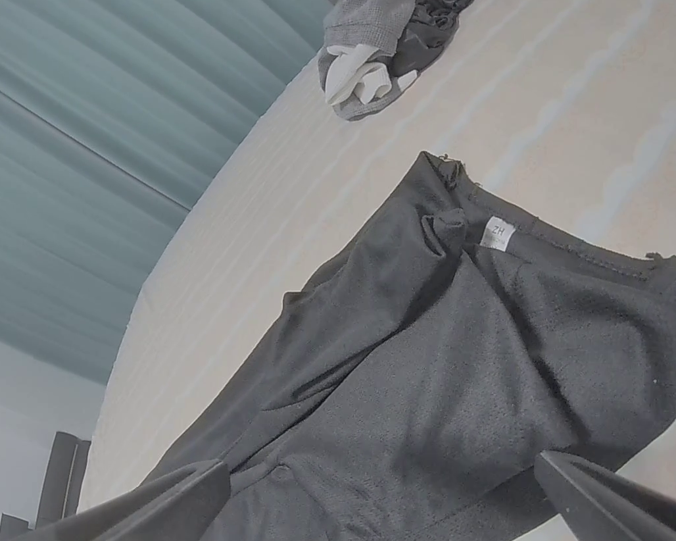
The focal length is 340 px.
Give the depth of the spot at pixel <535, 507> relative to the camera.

0.3ft.

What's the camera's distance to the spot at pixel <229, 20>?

4.1ft.

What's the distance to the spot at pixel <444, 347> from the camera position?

0.5ft.

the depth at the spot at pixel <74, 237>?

5.3ft.

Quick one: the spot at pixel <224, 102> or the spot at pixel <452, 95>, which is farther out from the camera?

The spot at pixel <224, 102>.

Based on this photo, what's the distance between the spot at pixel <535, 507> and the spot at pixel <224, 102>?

5.6ft.

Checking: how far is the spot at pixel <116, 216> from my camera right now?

5.4ft.

